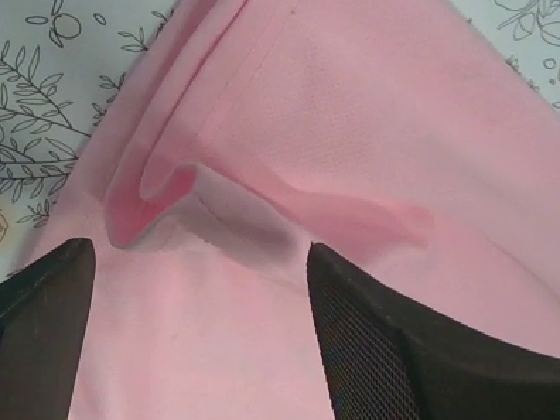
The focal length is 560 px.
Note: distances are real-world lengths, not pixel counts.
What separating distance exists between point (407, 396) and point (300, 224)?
0.12 metres

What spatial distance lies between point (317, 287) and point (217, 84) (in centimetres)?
6.2

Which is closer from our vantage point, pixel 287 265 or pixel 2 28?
pixel 2 28

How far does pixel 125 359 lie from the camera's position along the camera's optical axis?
20.0cm

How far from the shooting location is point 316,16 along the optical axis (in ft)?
0.52

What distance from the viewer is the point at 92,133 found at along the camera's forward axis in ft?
0.49

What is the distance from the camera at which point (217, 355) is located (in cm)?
22.2

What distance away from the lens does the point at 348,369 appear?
0.11 meters

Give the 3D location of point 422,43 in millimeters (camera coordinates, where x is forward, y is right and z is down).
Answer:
(181, 44, -53)

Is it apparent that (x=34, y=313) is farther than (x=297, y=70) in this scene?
No

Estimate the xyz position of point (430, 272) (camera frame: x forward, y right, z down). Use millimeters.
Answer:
(240, 61, 25)

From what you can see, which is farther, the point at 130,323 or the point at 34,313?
the point at 130,323

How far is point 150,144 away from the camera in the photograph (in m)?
0.15

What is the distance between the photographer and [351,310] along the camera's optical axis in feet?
0.35

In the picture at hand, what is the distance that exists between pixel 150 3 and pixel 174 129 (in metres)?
0.04

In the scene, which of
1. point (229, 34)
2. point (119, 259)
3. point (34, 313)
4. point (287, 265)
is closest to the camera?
point (34, 313)

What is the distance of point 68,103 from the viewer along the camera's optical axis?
5.64 inches

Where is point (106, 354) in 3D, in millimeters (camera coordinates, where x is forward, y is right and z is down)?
(194, -62, 52)

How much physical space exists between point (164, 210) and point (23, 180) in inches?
1.62

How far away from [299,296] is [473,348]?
142 millimetres

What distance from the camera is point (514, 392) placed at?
0.05 metres

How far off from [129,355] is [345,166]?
10.3cm

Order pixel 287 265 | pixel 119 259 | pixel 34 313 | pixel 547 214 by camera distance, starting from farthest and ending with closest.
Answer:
pixel 547 214, pixel 287 265, pixel 119 259, pixel 34 313
